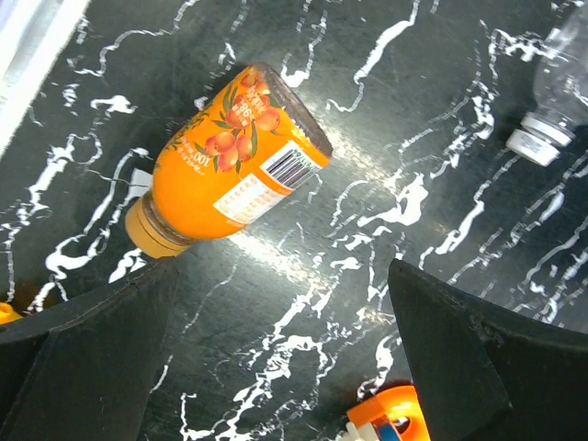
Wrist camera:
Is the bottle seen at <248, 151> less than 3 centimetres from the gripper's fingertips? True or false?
false
